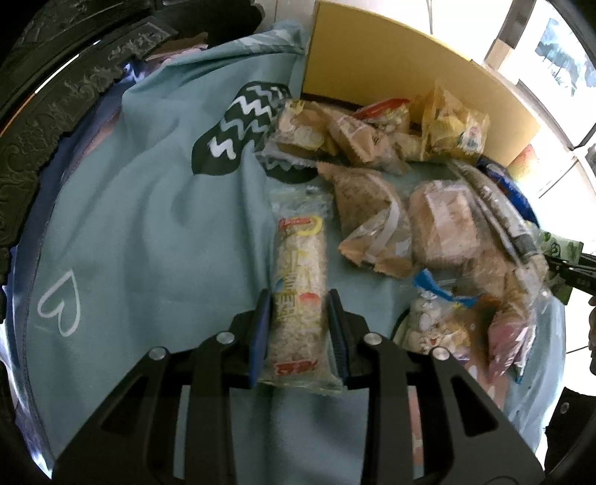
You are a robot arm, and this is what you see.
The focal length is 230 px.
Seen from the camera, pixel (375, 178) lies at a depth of 14.2 cm.
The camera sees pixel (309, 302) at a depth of 10.6 cm.
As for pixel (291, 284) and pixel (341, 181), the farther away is pixel (341, 181).
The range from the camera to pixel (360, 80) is 17.5 cm.
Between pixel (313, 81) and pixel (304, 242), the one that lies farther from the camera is pixel (313, 81).
